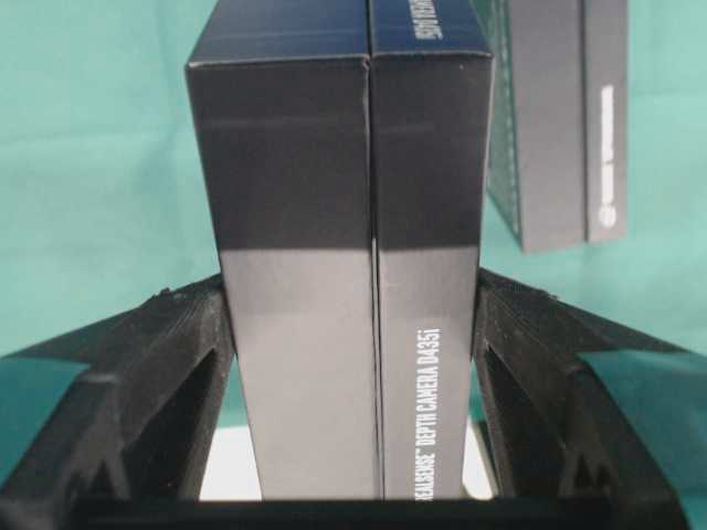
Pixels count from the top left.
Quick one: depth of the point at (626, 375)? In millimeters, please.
~96 millimeters
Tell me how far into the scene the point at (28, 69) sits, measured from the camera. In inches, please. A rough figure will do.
~16 inches
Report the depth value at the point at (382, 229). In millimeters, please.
~133 millimeters
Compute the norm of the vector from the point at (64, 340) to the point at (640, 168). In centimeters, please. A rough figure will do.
~42 centimeters
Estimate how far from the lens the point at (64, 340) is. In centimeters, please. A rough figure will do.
~11 centimeters
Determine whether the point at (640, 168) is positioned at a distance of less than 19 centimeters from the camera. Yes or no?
no
